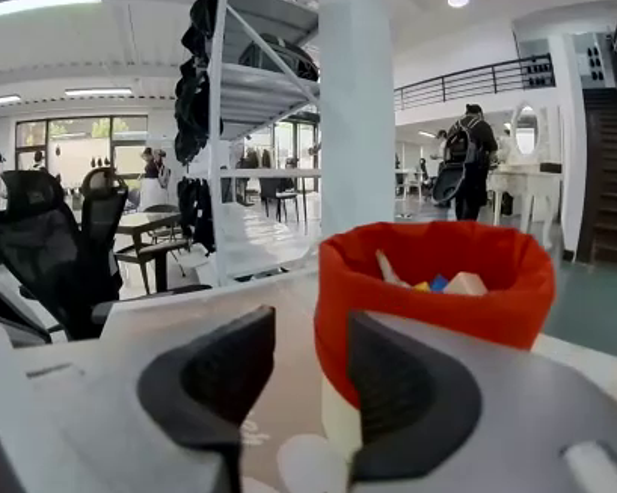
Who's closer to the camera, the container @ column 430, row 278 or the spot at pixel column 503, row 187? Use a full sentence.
Of the container @ column 430, row 278 and the spot at pixel column 503, row 187, the lower depth value goes to the container @ column 430, row 278.
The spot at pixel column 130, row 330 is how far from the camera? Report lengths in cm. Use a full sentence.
Relative to the camera, the spot at pixel column 130, row 330 sits at a depth of 32.8 cm.
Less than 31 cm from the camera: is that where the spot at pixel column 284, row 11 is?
No.
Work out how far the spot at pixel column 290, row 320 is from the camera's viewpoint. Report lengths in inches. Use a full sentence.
The spot at pixel column 290, row 320 lies at roughly 15.7 in from the camera.
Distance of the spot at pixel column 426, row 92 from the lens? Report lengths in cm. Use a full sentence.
The z-distance from the camera to the spot at pixel column 426, row 92 is 455.3 cm.
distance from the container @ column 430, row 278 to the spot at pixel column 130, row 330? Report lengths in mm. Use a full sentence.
The vector from the container @ column 430, row 278 to the spot at pixel column 130, row 330 has a length of 453 mm.
